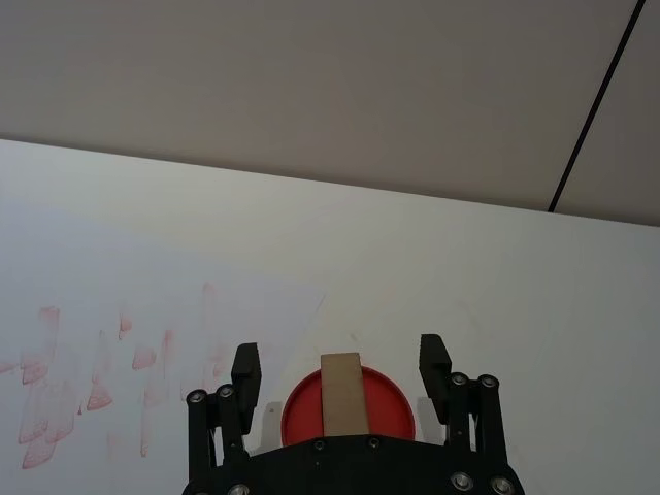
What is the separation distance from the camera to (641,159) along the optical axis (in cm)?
31.8

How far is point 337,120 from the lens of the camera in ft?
1.193

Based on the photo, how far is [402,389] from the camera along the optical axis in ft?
0.758

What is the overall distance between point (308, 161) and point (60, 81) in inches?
10.56

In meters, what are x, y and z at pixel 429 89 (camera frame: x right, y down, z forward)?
(0.082, -0.128, 0.326)

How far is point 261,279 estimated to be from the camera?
0.285 m

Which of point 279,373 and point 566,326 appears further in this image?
point 566,326

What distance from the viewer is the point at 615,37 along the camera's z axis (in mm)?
272

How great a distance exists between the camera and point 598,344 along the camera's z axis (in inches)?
9.81

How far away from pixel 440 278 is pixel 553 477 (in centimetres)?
13.0

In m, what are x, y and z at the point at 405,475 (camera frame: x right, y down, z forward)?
(0.019, 0.056, 0.099)

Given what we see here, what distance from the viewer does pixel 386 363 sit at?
0.242 meters

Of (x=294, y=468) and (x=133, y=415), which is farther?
(x=133, y=415)

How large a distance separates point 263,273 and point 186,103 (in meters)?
0.211

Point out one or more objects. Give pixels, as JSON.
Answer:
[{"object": "brown wooden stamp", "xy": [342, 392]}]

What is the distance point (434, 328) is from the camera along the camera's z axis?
258 mm

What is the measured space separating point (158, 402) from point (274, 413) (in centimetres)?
6.4

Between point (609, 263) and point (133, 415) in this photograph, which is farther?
point (609, 263)
